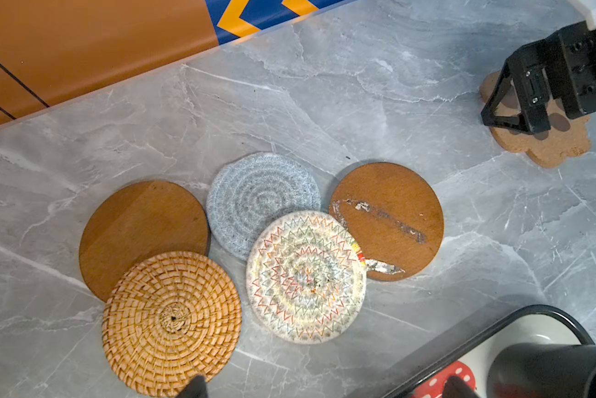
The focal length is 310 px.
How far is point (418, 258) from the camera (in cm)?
28.4
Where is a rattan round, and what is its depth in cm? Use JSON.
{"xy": [171, 323], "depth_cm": 25.6}
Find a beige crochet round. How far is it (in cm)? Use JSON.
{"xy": [306, 277], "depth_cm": 27.8}
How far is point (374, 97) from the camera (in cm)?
34.5
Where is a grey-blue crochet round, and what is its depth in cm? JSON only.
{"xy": [260, 197], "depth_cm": 30.0}
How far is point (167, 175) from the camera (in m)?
0.309
